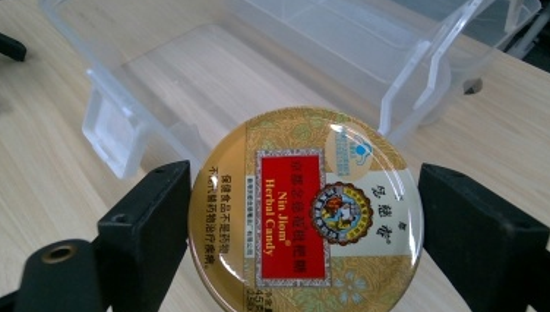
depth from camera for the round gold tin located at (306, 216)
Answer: Roughly 8.6 cm
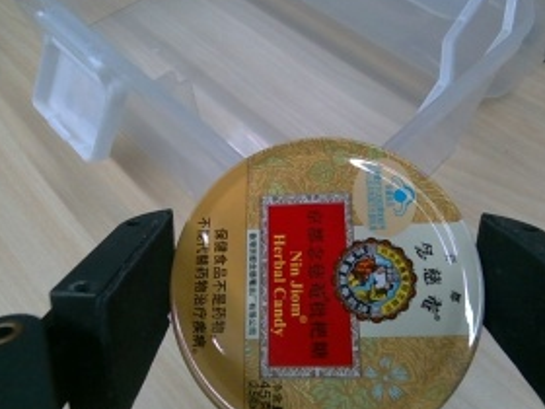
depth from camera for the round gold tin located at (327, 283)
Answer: Roughly 8.5 cm
